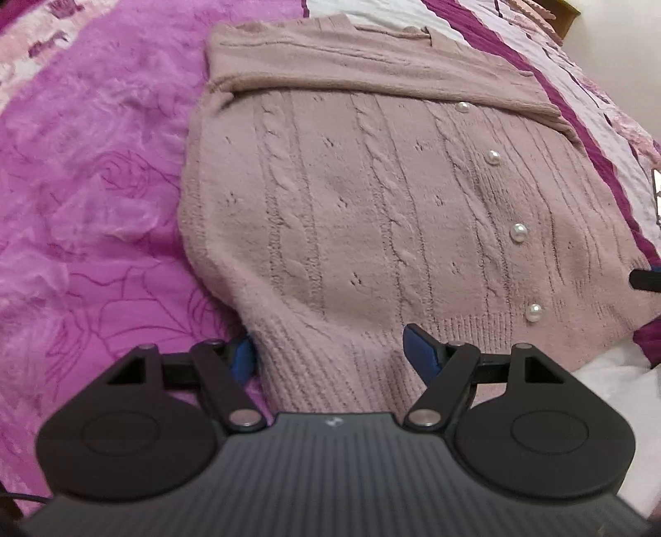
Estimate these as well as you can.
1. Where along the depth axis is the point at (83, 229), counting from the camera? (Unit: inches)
Roughly 5.6 inches
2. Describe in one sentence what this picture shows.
A black gripper with two jaws is at the lower edge of a folded dusty-pink cable-knit cardigan lying on purple and white floral bedding.
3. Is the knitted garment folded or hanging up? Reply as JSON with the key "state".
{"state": "folded"}
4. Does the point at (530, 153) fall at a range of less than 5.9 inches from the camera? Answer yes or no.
No
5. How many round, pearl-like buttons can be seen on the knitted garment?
Four
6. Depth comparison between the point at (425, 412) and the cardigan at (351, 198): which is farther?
The cardigan at (351, 198)
